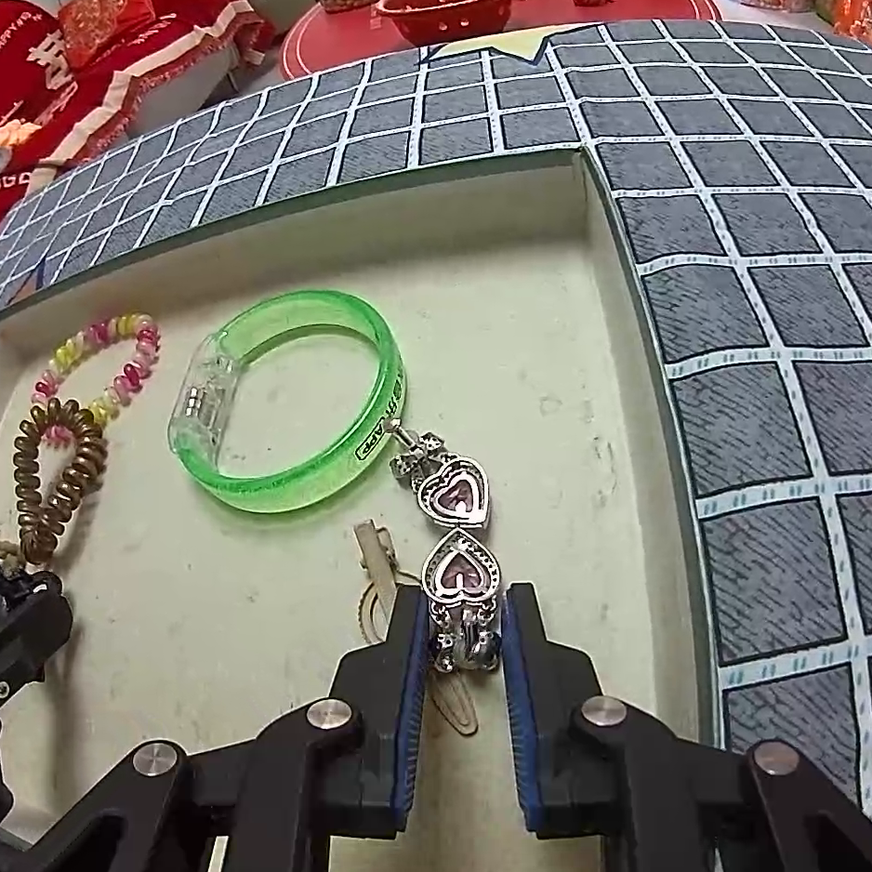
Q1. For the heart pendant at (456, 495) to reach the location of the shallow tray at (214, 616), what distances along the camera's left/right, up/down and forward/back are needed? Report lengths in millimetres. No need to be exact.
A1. 67 millimetres left / 35 millimetres down / 2 millimetres forward.

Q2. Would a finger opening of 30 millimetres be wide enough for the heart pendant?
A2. Yes.

